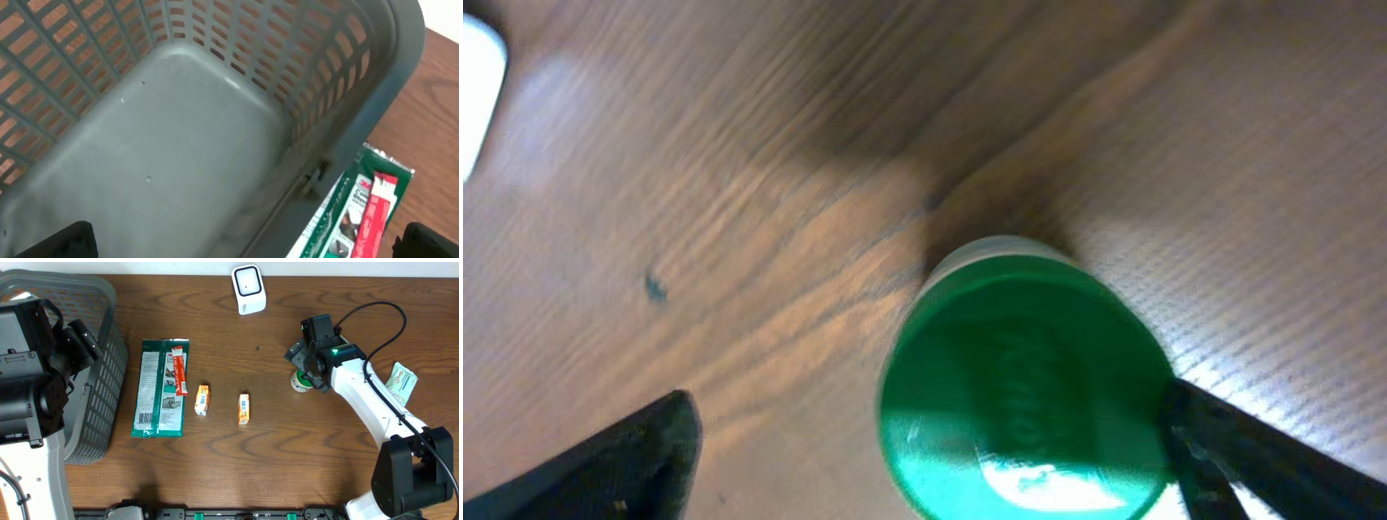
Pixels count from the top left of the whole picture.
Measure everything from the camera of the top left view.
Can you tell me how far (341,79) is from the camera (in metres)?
0.33

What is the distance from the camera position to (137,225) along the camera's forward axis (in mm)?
432

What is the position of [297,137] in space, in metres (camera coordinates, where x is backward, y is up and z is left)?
(-0.438, -0.011, -0.084)

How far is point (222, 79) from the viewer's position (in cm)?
49.6

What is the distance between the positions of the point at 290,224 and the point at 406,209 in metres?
0.34

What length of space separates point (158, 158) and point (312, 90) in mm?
212

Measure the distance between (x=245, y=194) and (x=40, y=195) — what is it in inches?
9.80

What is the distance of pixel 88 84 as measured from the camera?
0.43 metres

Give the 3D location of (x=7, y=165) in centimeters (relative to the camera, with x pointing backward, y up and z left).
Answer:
(-41.7, -4.2, 25.6)

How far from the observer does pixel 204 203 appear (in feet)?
1.45

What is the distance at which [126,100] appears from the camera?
1.575 feet

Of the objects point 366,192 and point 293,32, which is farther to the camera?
point 366,192

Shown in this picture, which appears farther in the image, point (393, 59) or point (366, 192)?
point (366, 192)

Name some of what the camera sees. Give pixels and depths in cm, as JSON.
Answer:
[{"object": "grey basket", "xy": [165, 128], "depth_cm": 47.2}]

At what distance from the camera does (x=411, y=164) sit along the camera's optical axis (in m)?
0.49

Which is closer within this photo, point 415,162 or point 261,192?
point 261,192

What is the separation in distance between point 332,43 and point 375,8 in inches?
2.46

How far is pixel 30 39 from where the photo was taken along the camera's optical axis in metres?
0.34
